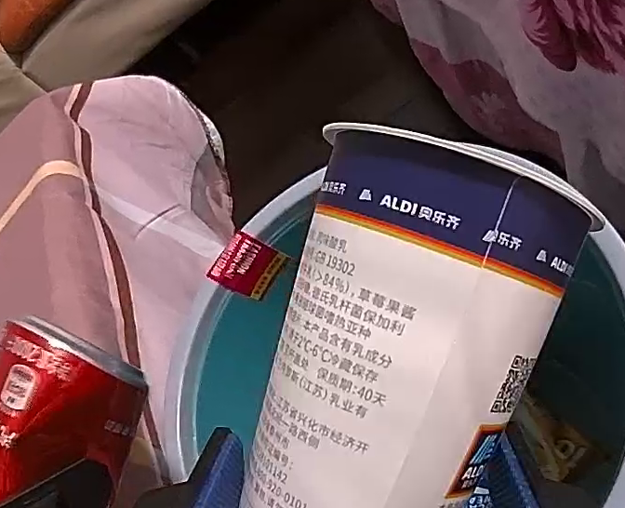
**Question:** The spot at (192,45) vs the spot at (25,54): is the first one nearer the camera?
[A] Yes [B] No
**Answer:** B

**Question:** how far is the spot at (27,383) from the spot at (192,45) in real life
[A] 1213 mm [B] 739 mm [C] 1992 mm
**Answer:** A

**Question:** Estimate the camera's range to the spot at (59,66).
[A] 506 mm [B] 1070 mm
**Answer:** B

**Question:** What's the range from the camera to the spot at (354,208)?
[A] 95 mm [B] 47 mm
**Answer:** A

**Question:** Let me check the distance from the spot at (109,126) to the spot at (59,66).
[A] 3776 mm [B] 2209 mm [C] 1292 mm [D] 756 mm
**Answer:** D

**Question:** what is distance of the spot at (109,126) to the camera
[A] 467 mm [B] 122 mm [C] 239 mm [D] 63 mm
**Answer:** A

**Question:** what depth is the spot at (186,220) at
[A] 467 mm [B] 309 mm
**Answer:** A

**Question:** Estimate the distance from the camera to the spot at (27,383).
[A] 159 mm [B] 95 mm
**Answer:** A

